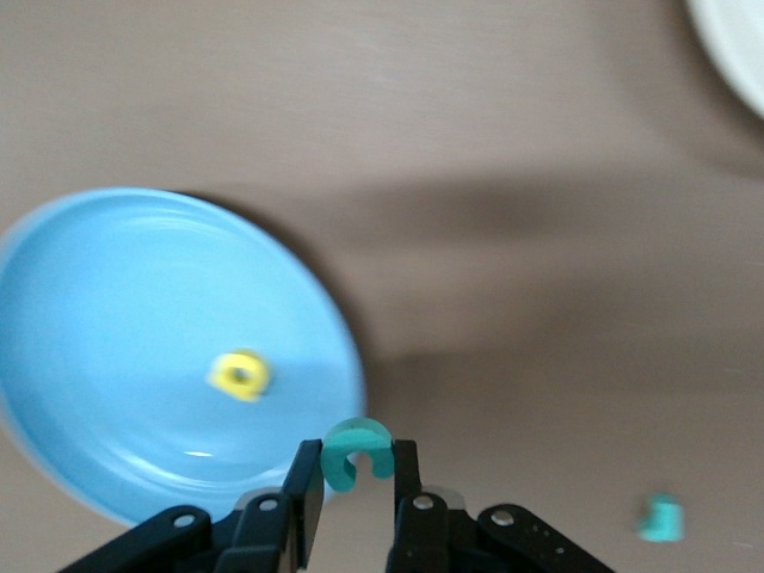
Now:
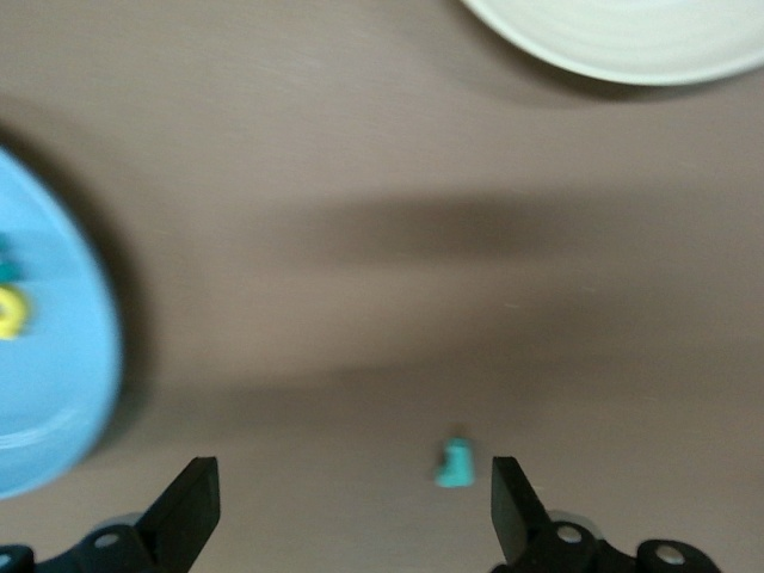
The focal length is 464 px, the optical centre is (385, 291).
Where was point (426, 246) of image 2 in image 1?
[650, 316]
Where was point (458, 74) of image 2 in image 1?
[701, 156]
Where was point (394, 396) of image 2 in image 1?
[602, 454]
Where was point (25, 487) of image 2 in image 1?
hidden
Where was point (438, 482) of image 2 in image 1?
[642, 536]
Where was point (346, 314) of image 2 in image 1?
[563, 378]
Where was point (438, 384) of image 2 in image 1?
[647, 443]
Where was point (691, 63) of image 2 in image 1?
out of view
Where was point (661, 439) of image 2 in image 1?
out of view
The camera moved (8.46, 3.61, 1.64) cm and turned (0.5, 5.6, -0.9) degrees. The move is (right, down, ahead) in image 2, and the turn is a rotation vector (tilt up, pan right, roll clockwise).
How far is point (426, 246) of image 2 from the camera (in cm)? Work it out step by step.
Same point in image 1: (650, 316)
Lens distortion: small
Corrected for the turn = (650, 316) rotated by (-0.5, -5.6, 0.9) degrees = (593, 322)
Shift in x = 593 − 426 = 167 px
Pixels from centre = 593 − 385 = 208 px
Depth = (focal length × move right − pixels from centre × move ahead) / shift = (464 × 8.46 − 208 × 1.64) / 167 = (3925.44 − 341.12) / 167 = 3584.32 / 167 = 21.5 cm
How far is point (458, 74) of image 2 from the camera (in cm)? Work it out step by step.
Same point in image 1: (701, 156)
Lens distortion: small
Corrected for the turn = (701, 156) rotated by (-0.5, -5.6, 0.9) degrees = (640, 172)
Shift in x = 640 − 458 = 182 px
Pixels from centre = 640 − 385 = 255 px
Depth = (focal length × move right − pixels from centre × move ahead) / shift = (464 × 8.46 − 255 × 1.64) / 182 = (3925.44 − 418.2) / 182 = 3507.24 / 182 = 19.3 cm
